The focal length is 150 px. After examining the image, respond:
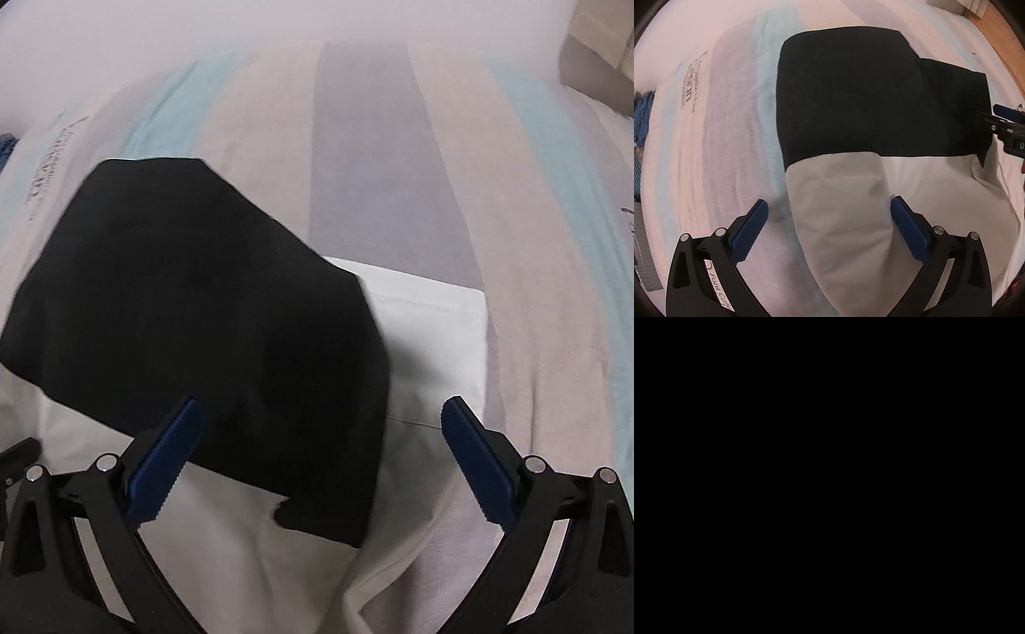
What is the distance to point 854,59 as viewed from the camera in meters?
0.149

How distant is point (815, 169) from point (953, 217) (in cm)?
15.5

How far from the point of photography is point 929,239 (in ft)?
0.202

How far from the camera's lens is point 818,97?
13.9 cm

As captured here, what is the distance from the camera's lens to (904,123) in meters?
0.131

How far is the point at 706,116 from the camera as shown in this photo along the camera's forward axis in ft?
0.574

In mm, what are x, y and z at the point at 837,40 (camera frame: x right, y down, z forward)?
(12, -168, 160)

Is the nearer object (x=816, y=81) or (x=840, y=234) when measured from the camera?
(x=840, y=234)

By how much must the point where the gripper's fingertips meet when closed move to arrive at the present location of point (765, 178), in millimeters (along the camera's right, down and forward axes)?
(-65, -17, 15)

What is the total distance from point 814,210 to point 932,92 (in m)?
0.189

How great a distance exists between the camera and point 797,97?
14.2cm

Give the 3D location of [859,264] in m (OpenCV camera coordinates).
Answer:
(0.025, 0.084, 0.101)

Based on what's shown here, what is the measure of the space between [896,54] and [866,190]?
0.183 metres

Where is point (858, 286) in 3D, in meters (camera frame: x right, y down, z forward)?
(0.025, 0.105, 0.093)

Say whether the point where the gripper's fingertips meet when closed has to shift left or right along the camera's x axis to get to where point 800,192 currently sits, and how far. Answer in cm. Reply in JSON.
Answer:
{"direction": "left", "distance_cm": 2.2}

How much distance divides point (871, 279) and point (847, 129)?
0.442 ft

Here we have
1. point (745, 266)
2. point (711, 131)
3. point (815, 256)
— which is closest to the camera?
point (815, 256)

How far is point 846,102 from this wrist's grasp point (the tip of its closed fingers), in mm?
93

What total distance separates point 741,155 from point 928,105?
0.220 m

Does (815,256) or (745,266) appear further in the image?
(745,266)

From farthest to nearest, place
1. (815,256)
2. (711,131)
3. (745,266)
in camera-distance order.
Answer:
(711,131) → (745,266) → (815,256)

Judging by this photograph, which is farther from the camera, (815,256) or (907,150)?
(907,150)

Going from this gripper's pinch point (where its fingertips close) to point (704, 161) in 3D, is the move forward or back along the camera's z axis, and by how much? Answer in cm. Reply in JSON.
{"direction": "forward", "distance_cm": 2.9}

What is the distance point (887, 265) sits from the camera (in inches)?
4.09

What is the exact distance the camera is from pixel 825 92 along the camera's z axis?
140mm

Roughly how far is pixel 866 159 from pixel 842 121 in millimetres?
40

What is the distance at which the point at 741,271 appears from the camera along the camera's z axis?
4.89 inches
